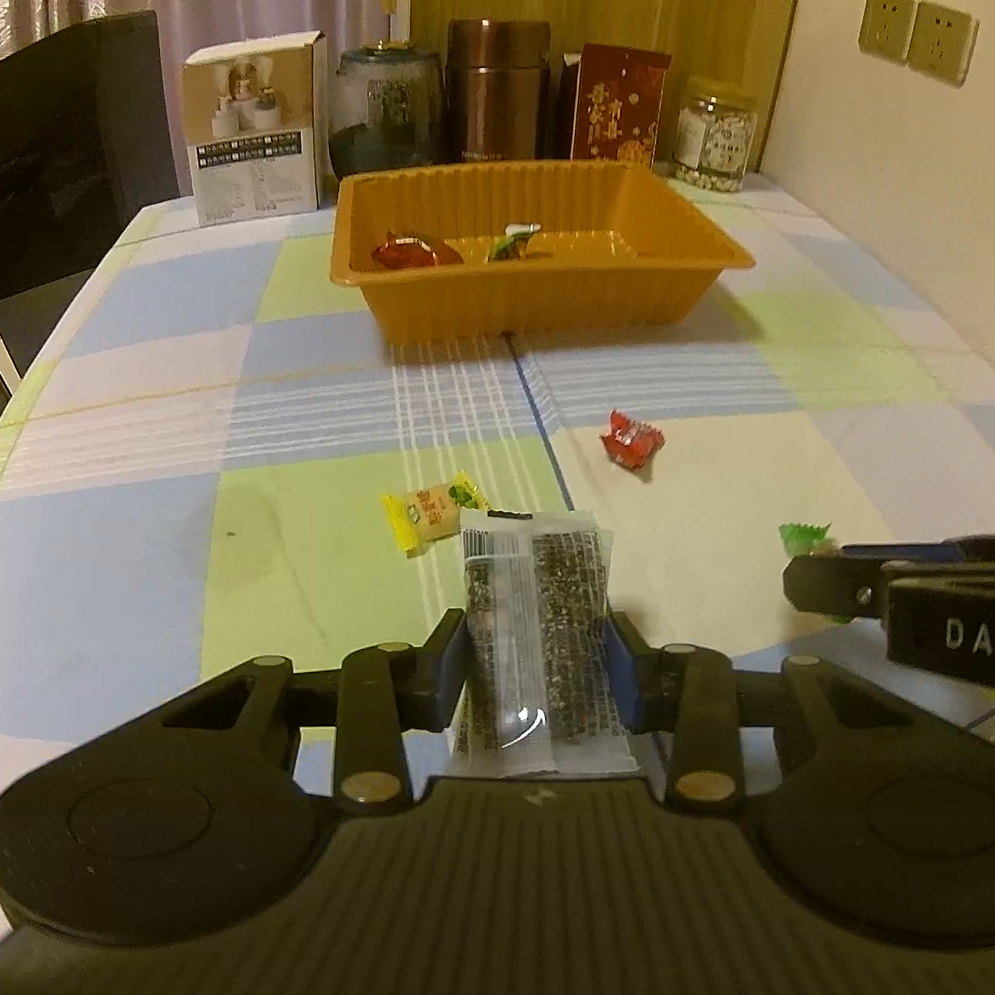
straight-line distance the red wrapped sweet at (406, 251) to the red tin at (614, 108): 33 centimeters
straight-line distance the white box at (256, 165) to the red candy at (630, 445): 46 centimeters
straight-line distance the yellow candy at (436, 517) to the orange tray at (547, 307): 17 centimeters
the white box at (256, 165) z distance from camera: 45 centimeters
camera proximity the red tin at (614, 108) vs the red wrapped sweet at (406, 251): the red wrapped sweet
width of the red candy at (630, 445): 3 centimeters
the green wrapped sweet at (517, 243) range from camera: 41 centimeters
